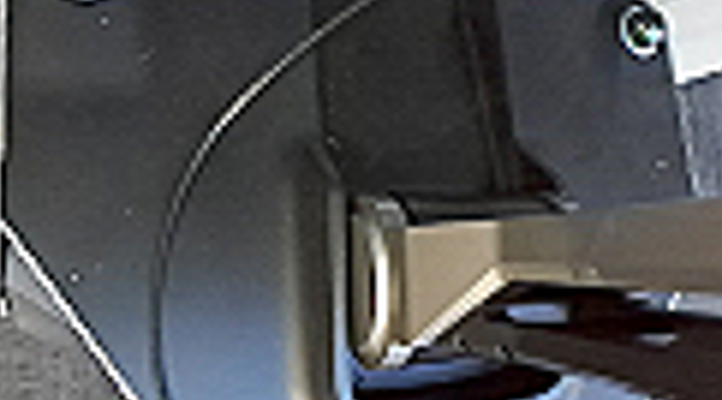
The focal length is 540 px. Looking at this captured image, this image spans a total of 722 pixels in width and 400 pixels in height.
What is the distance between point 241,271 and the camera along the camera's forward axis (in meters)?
0.393

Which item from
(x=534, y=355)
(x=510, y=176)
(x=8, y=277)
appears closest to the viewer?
(x=534, y=355)

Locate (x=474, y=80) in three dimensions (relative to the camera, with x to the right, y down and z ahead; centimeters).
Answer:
(11.4, -12.0, 55.2)

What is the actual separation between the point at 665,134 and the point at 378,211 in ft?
1.300

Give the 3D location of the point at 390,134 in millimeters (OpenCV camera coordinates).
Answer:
(27, -59, 495)

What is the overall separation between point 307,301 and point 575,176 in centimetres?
30.0

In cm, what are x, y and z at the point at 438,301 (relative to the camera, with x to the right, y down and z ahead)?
(4.4, 5.7, 29.9)

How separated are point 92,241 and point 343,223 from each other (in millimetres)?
172

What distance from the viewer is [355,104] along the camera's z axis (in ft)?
1.619

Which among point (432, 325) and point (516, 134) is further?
point (516, 134)

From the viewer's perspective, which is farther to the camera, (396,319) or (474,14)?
(474,14)

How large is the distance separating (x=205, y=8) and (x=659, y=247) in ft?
1.228

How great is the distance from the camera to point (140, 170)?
0.385 m

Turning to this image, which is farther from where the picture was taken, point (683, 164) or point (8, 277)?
point (683, 164)

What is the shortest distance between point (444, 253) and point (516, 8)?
1.154ft

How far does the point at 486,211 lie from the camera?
387mm

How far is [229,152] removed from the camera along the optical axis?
16.21 inches

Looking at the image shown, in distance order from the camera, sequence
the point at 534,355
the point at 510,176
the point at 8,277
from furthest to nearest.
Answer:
1. the point at 510,176
2. the point at 8,277
3. the point at 534,355

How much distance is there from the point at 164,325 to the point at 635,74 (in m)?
0.534

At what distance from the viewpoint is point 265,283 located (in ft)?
1.301

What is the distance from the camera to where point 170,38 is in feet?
1.362

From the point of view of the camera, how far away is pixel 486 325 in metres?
0.283

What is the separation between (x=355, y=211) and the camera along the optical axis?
381mm
